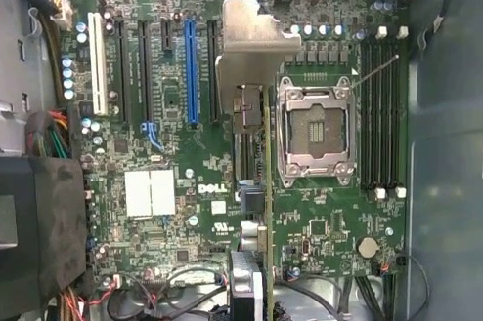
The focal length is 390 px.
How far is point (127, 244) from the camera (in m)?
0.36
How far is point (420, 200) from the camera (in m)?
0.36
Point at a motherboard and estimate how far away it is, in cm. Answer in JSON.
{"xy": [183, 178], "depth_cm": 36.1}
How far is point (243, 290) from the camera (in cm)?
13.2
